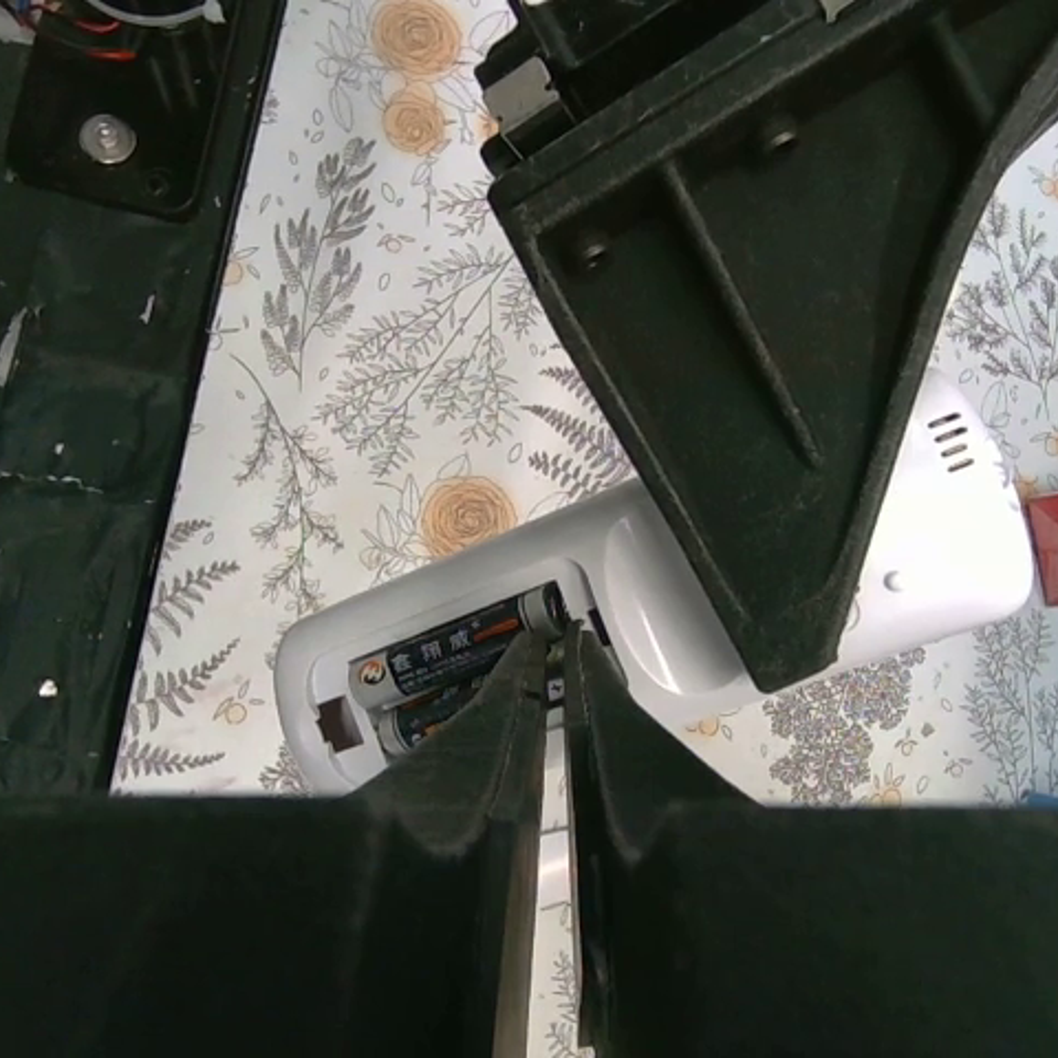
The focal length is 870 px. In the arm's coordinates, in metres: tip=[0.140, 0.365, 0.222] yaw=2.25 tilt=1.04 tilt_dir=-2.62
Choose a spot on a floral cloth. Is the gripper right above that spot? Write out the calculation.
Floral cloth: pixel (393, 413)
Spot straight below the gripper: (553, 649)
Gap right in the picture ~ -0.018 m
Gap up in the picture ~ 0.098 m
Picture right, in the arm's axes = (cos(yaw), sin(yaw)) = (cos(2.25), sin(2.25)) = (-0.628, 0.778)
Picture up, in the arm's axes = (-sin(yaw), cos(yaw)) = (-0.778, -0.628)
Move = gap right * picture right + gap up * picture up = -0.018 * (-0.628, 0.778) + 0.098 * (-0.778, -0.628) = (-0.065, -0.076) m
New position = tip + move = (0.140, 0.365) + (-0.065, -0.076) = (0.075, 0.289) m
Length of the move = sqrt((-0.065)**2 + (-0.076)**2) = 0.100 m
Lined up (within 0.02 m)? 0.100 >= 0.02, so no
